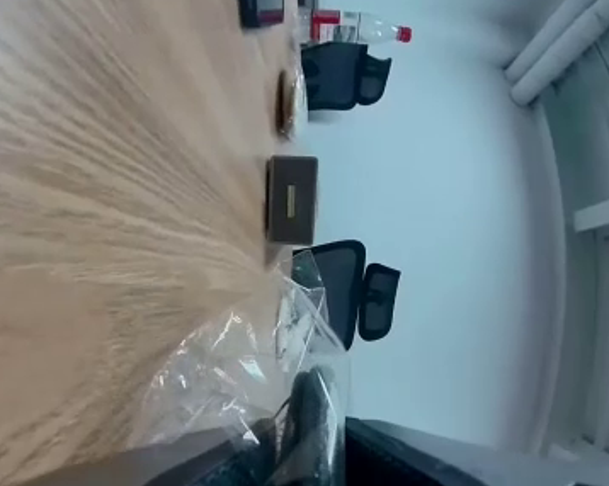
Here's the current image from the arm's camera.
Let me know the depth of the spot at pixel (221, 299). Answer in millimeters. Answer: About 196 millimeters.
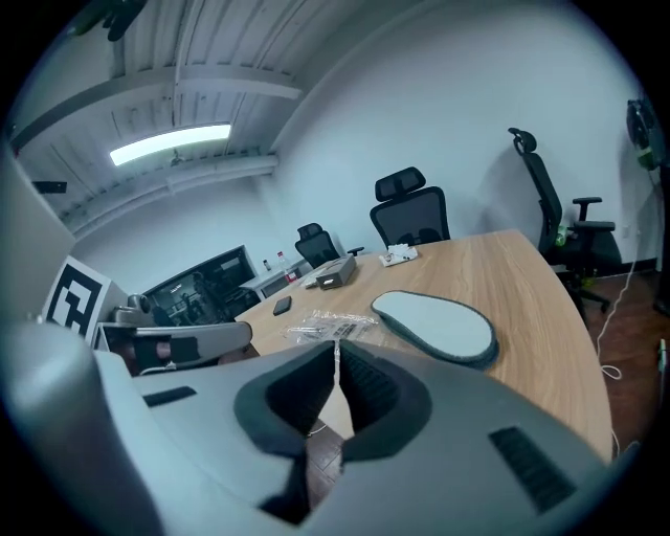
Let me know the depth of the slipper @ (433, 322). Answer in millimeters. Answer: About 235 millimeters.
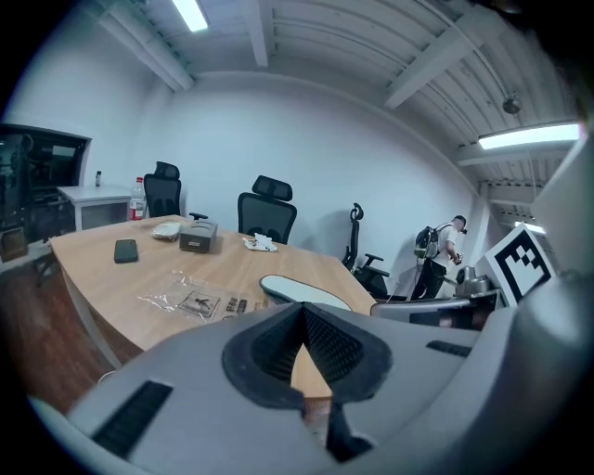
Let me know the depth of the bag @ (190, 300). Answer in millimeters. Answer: About 251 millimeters.
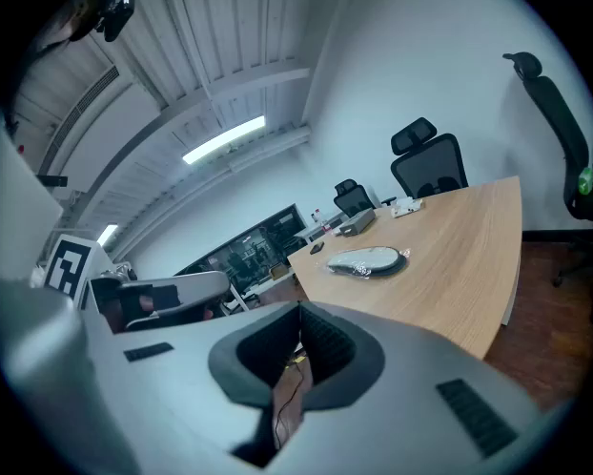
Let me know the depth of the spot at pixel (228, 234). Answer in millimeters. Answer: About 2956 millimeters.
